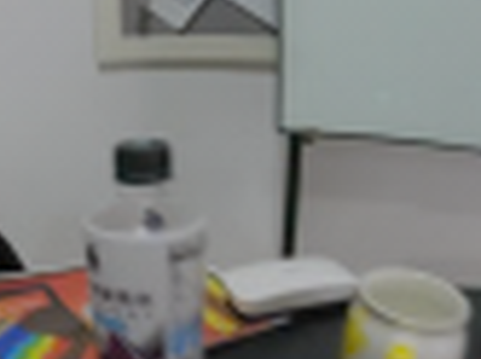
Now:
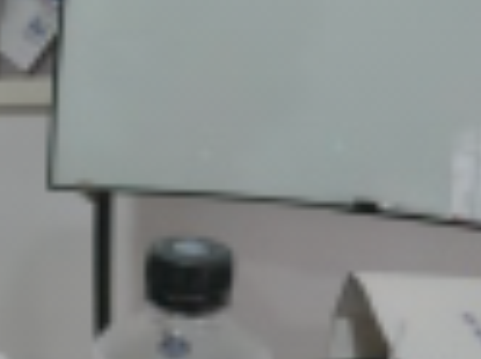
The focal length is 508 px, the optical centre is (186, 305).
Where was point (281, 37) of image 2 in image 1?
[451, 19]
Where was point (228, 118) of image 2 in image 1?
[418, 80]
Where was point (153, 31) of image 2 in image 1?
[357, 6]
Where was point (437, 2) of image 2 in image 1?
out of view
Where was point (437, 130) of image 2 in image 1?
out of view
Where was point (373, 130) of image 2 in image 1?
out of view
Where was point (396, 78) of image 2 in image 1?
out of view
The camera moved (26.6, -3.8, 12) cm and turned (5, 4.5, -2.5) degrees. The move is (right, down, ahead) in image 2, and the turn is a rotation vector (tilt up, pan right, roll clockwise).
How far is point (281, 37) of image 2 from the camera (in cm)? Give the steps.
Match in image 1: (451, 19)
Lens distortion: too large to triangulate
Estimated depth ≈ 57.1 cm
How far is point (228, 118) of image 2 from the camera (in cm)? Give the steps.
Match in image 1: (418, 80)
Lens distortion: too large to triangulate
Estimated depth ≈ 60.6 cm
